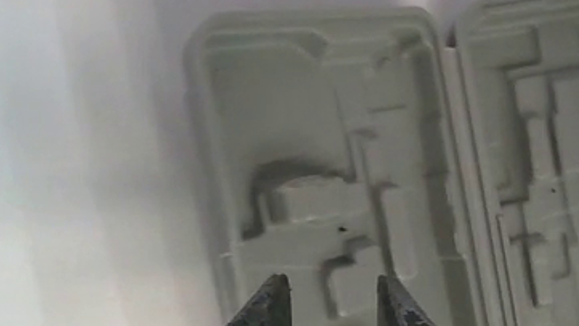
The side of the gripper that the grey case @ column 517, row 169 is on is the right.
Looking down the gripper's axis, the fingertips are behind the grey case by 0.130 m.
